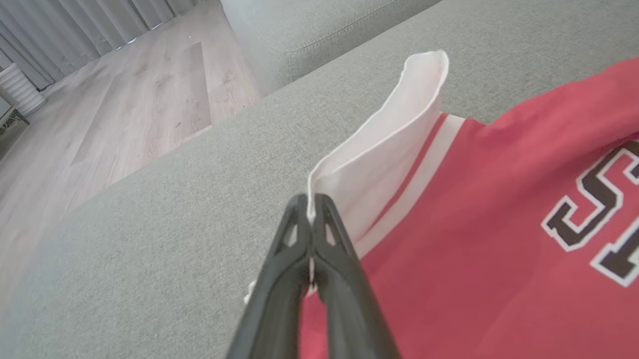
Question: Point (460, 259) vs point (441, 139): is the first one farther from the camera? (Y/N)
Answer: N

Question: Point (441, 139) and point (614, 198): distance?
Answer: I get 3.1 inches.

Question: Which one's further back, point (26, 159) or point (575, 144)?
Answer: Point (26, 159), by depth.

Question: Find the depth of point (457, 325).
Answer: Point (457, 325) sits about 5.3 inches away.

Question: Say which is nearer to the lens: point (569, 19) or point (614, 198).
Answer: Looks like point (614, 198).

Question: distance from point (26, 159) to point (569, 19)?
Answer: The distance is about 95.3 inches.

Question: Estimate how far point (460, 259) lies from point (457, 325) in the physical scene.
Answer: Straight line: 1.1 inches.

